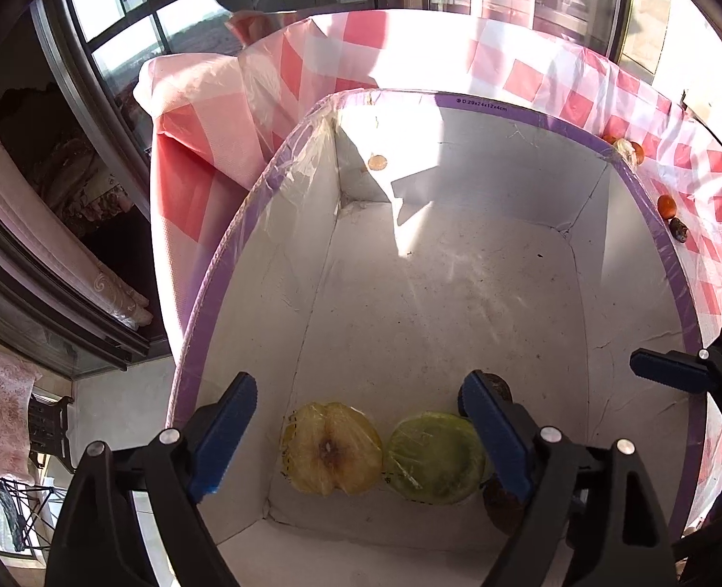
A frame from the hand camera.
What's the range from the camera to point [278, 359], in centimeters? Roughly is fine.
Approximately 19 cm
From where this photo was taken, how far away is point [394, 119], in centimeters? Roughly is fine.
Approximately 21 cm
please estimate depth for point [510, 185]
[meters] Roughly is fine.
Approximately 0.24 m
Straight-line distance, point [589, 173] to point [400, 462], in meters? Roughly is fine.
Approximately 0.27 m
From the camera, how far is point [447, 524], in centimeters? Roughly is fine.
Approximately 15 cm
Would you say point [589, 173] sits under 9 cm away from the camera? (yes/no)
No
